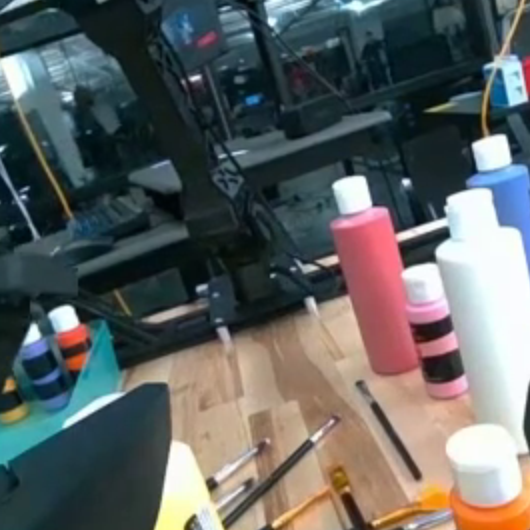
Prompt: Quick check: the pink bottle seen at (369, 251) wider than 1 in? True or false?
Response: true

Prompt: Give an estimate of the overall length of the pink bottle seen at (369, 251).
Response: ~6.6 in

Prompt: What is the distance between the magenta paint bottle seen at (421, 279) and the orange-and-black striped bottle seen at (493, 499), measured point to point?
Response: ~9.2 in

